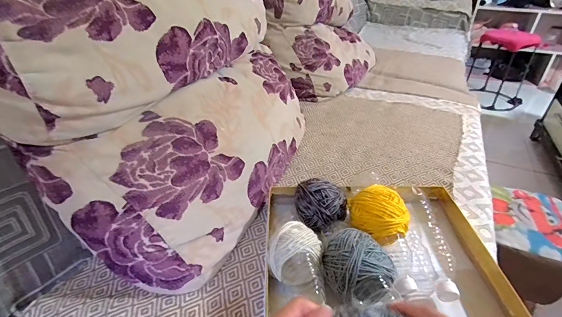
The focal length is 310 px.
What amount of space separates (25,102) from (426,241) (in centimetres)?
64.2

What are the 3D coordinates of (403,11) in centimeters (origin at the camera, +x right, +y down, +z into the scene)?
(76.6, -91.7, 190.0)

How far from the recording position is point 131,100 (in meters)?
0.444

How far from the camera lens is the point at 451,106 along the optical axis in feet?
3.398

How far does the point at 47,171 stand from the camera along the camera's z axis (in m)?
0.430

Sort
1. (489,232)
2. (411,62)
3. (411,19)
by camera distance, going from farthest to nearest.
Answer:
(411,19) > (411,62) > (489,232)

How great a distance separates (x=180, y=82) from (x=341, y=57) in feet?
2.462

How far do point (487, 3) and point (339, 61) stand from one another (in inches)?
63.10

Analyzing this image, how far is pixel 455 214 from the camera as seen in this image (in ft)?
1.919

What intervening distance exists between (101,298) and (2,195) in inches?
8.32

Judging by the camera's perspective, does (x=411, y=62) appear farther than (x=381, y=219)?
Yes

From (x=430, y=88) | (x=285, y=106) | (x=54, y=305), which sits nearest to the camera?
(x=54, y=305)

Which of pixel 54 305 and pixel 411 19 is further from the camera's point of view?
pixel 411 19

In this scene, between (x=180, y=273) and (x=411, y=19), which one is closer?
(x=180, y=273)

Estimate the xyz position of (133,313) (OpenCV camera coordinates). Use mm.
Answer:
(-215, 225, 452)

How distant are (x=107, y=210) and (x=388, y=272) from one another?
1.331 feet

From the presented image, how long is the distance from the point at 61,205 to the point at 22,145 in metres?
0.095

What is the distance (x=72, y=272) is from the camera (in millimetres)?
509

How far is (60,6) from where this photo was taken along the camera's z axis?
1.264 feet

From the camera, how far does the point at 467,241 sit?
0.550m

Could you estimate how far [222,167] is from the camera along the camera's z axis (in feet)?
1.773

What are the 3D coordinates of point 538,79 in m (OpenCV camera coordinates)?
(1.720, -0.528, 2.046)

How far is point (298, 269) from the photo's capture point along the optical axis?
0.491m
